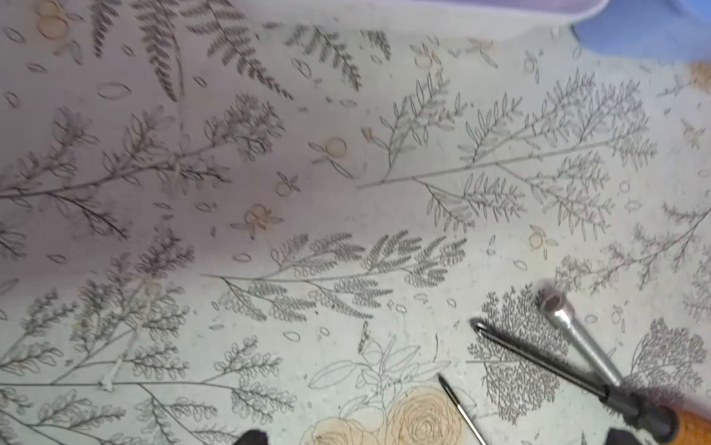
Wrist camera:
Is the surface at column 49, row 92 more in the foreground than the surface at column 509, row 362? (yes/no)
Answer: yes
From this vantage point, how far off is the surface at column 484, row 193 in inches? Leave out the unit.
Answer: 8.0
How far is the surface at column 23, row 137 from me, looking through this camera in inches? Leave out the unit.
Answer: 7.0
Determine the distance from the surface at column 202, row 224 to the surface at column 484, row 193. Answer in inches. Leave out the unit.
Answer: 4.9
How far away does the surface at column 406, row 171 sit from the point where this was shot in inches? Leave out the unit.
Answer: 7.7
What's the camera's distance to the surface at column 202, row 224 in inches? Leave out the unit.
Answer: 7.4
